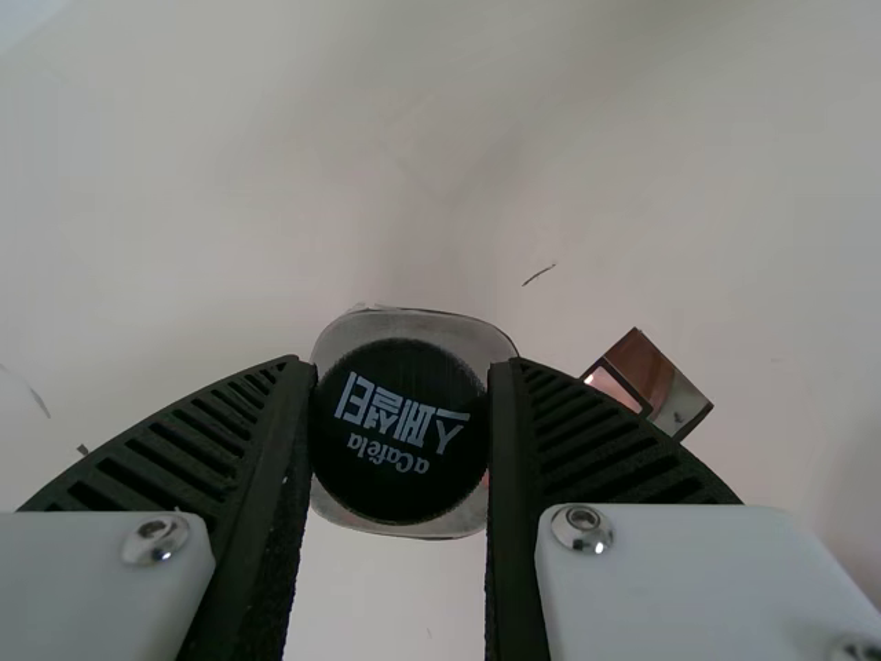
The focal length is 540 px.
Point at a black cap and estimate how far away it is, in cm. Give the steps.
Position in the image: (399, 439)
Edges: (399, 340), (399, 523)
Apparent size = 523 − 340 = 183 px
Actual size ≈ 3.8 cm
Distance = focal length × actual size / apparent size = 540 × 3.8 / 183 = 11.2 cm
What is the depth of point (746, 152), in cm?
31.4
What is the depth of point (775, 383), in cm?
28.9
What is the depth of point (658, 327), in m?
0.293
